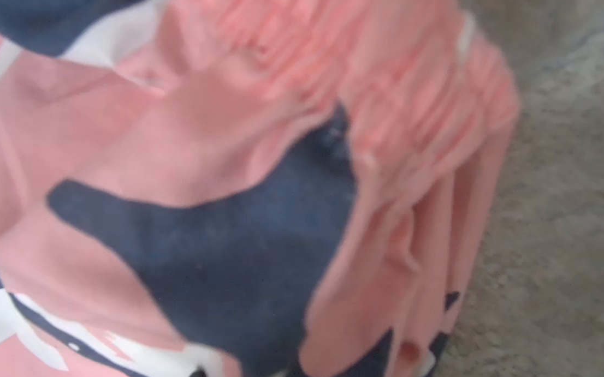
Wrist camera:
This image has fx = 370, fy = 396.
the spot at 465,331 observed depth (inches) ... 4.0
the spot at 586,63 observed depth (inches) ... 3.3
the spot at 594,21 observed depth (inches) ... 3.2
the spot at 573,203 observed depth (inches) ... 3.5
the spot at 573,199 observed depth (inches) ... 3.5
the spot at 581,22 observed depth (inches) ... 3.2
